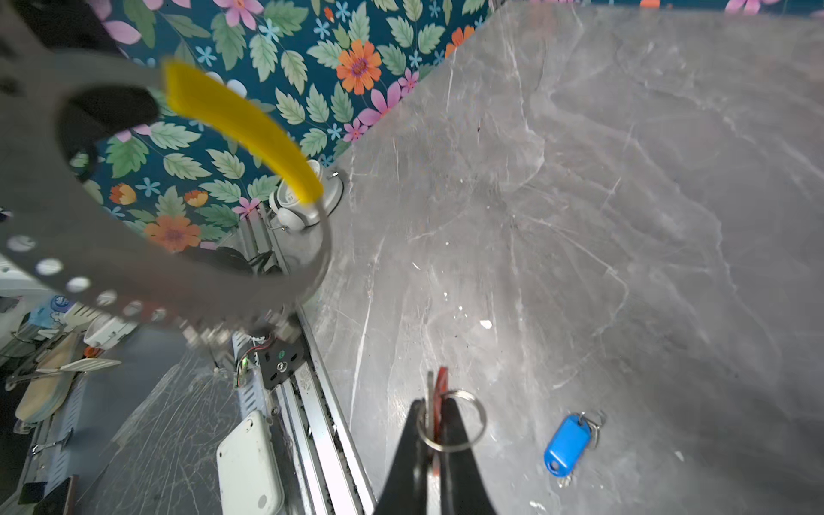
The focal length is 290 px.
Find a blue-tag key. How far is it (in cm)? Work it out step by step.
Location: (573, 435)
Opposite edges: (550, 472), (585, 418)
Apparent span = sqrt((585 - 550)^2 + (472 - 418)^2) = 64 px
Physical span ≈ 5.1 cm
Distance = focal length * physical span / apparent span = 290 * 5.1 / 64 = 23.1 cm
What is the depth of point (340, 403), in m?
0.343
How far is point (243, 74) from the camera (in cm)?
53.4
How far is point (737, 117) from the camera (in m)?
0.322
